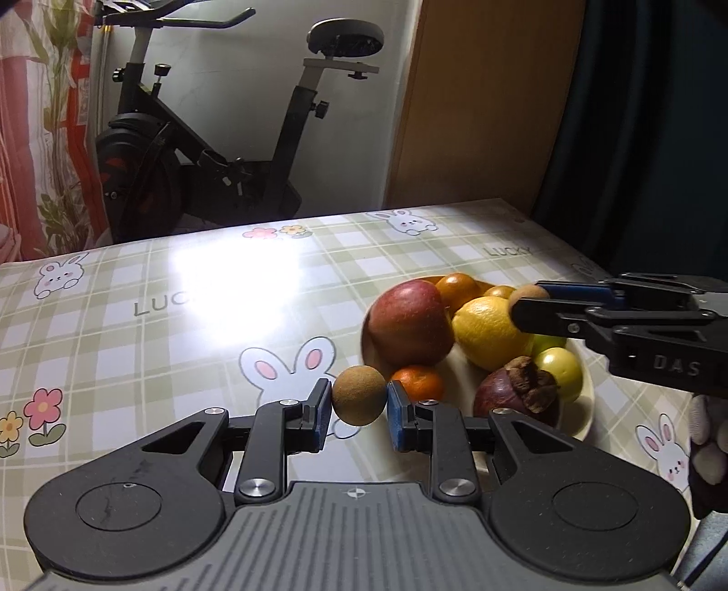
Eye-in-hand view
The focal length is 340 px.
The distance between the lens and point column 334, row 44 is 65.5 cm.
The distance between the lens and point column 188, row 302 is 28.2 cm.
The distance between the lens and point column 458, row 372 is 25.4 cm.
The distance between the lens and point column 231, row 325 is 26.8 cm.
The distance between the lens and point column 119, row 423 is 17.9 cm.
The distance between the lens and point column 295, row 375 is 24.0 cm.
